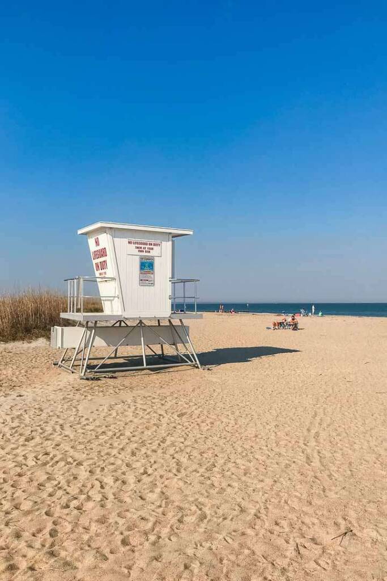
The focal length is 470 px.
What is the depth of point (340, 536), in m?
5.055
